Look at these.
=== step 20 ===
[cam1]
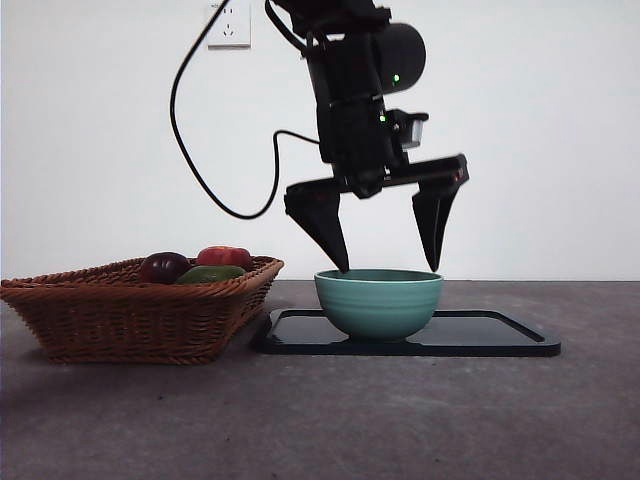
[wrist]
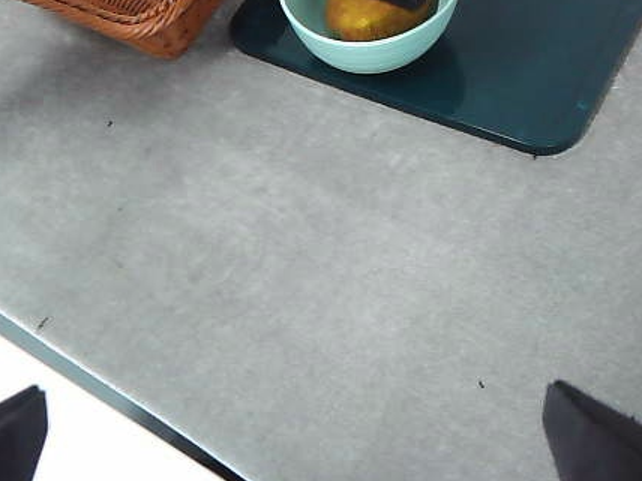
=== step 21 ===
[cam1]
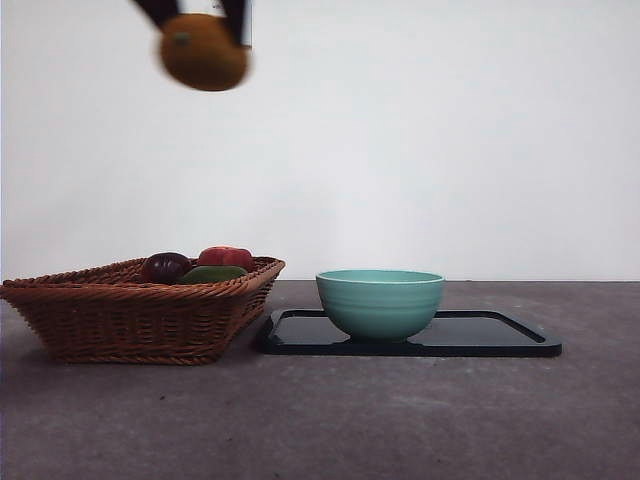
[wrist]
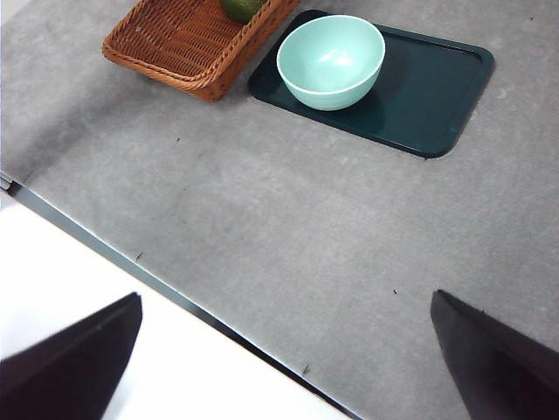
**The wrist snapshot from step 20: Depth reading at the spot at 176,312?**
16.5 inches

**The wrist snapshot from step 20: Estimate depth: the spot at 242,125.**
18.8 inches

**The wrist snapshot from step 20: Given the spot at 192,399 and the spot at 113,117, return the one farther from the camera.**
The spot at 113,117

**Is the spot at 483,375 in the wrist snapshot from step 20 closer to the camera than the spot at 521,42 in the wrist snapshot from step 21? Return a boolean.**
True

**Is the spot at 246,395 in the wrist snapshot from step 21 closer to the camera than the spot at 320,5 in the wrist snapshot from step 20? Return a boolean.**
True

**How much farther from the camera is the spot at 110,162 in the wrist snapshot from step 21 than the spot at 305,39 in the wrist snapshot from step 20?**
2.7 inches

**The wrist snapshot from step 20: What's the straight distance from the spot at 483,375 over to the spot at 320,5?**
10.8 inches

